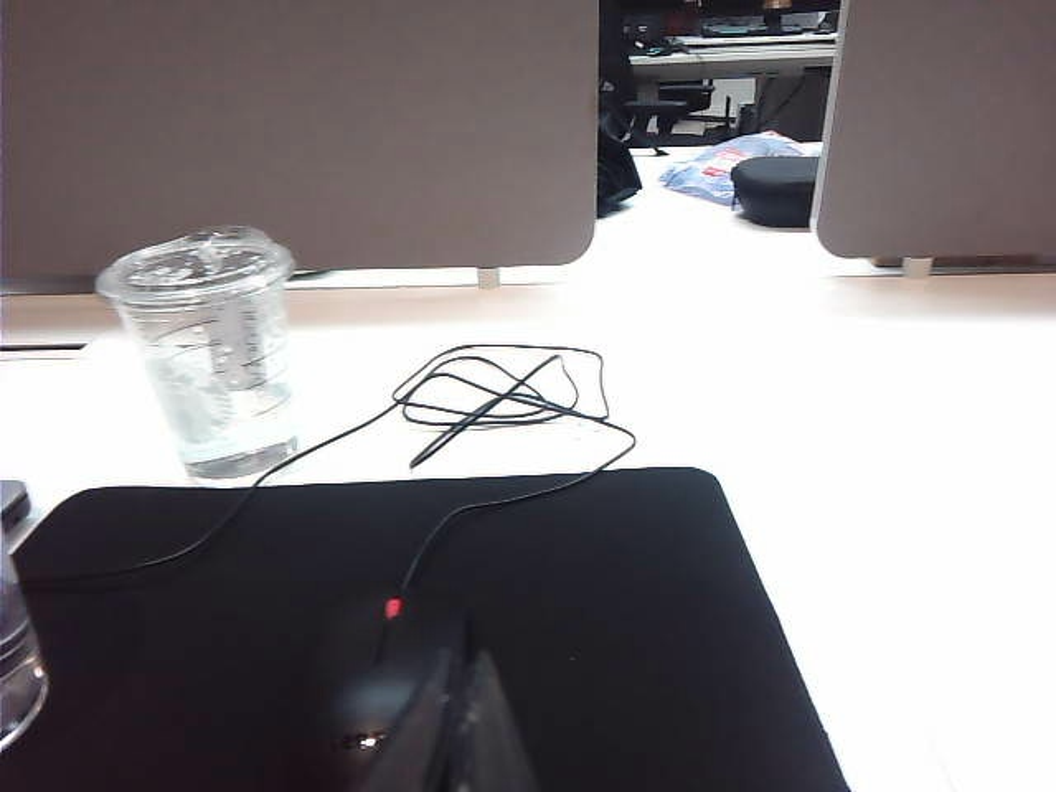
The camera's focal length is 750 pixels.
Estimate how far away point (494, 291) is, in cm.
71.9
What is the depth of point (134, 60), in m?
0.619
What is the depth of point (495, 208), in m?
0.685
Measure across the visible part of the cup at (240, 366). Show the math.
Real size ≈ 13.4 cm
Endpoints: (177, 239), (285, 456)
Size in the image = √((285 - 177)² + (456 - 239)²) = 242 px
